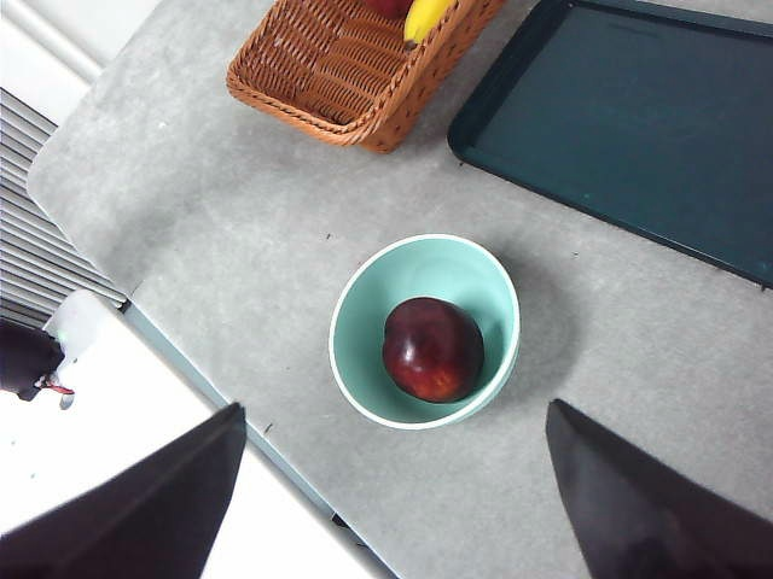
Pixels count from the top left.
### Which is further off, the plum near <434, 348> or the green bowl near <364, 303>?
The green bowl

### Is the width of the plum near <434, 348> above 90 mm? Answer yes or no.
No

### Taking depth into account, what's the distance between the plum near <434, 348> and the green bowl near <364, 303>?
7.1 cm

